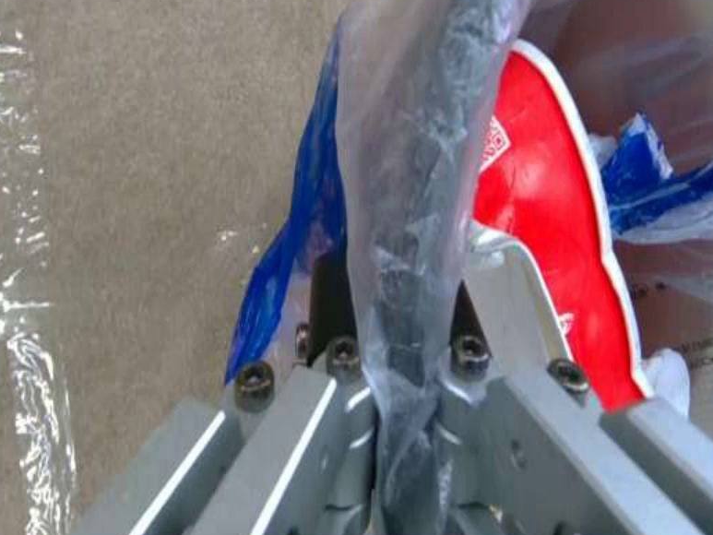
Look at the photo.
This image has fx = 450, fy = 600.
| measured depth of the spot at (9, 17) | 0.387 meters |
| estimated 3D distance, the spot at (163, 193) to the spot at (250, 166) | 0.084 meters |
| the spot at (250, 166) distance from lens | 0.442 meters |
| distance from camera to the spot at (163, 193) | 0.413 meters |
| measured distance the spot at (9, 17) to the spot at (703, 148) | 0.534 meters |
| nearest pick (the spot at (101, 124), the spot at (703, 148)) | The spot at (703, 148) |
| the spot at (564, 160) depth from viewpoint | 0.235 meters |
